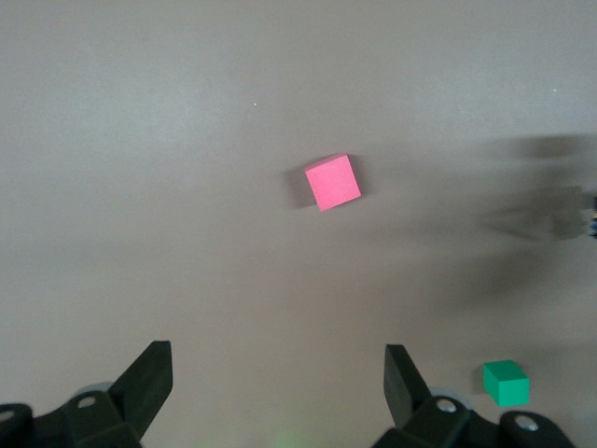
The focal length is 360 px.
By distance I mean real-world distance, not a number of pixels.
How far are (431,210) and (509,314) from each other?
0.233 meters

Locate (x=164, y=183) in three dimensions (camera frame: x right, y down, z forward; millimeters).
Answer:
(-206, -67, 543)

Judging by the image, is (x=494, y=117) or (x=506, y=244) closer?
(x=494, y=117)

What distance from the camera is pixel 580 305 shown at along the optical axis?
0.604 metres

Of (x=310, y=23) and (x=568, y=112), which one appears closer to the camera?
(x=310, y=23)

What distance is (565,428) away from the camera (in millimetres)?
664

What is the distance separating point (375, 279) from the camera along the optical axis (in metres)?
0.587

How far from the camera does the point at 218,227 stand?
56.2cm

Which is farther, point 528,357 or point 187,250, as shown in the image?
point 528,357

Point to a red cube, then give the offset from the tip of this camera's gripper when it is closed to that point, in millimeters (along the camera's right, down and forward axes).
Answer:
(333, 182), offset (54, -124, 326)

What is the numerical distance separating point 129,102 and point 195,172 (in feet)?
0.438

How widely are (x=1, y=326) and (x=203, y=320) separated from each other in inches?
13.21

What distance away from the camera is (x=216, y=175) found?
542 mm

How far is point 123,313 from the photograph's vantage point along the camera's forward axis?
593 millimetres

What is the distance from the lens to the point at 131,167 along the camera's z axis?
537mm

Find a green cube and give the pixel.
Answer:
(506, 383)

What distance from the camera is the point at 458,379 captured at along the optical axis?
63.5 centimetres

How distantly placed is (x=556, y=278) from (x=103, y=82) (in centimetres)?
76.4

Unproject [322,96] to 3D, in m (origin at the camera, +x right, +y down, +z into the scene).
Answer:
(0.030, -0.188, 0.518)
